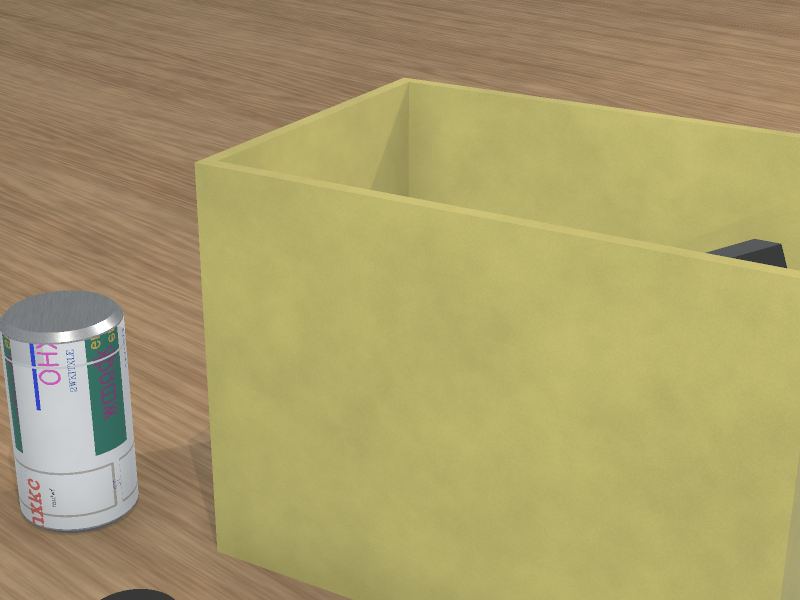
Tell me if the surface at (22, 106) is nearer to the camera than 3 m. Reply YES or NO.
Answer:
YES
what depth is the can @ (70, 409) at
Answer in a sentence.
Answer:
From where the picture was taken, the can @ (70, 409) is about 0.727 m away.
need distance the surface at (572, 242) to the can @ (70, 409)
Answer in a sentence.
Answer:
In the real scene, the surface at (572, 242) and the can @ (70, 409) are separated by 0.305 m, point to point.
The surface at (585, 567) — depth? Answer in a sentence.
Answer:
The camera sees the surface at (585, 567) at a depth of 0.620 m.
